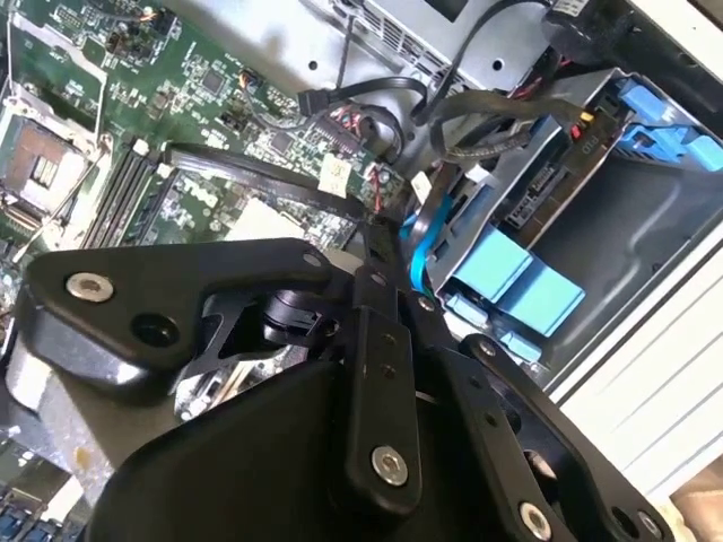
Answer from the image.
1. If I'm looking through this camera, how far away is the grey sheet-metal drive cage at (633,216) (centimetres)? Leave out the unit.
22
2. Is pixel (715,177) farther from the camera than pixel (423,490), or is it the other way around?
pixel (715,177)
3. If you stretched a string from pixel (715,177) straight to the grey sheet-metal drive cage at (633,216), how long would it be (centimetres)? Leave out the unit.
4
